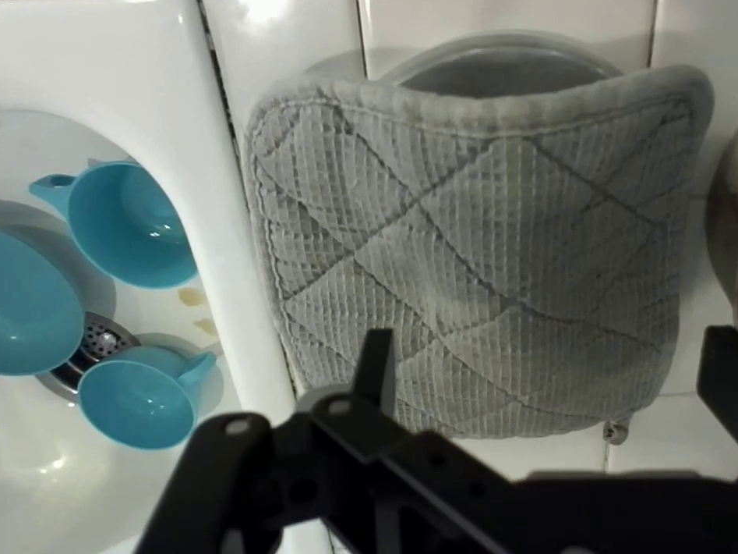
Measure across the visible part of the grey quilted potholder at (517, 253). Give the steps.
True size ≈ 16.2 cm
Edge pixels: (263, 261), (680, 249)
Size in pixels = √((680 − 263)² + (261 − 249)²) = 417 px
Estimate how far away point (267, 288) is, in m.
0.233
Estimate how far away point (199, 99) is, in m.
0.219
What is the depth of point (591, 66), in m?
0.200
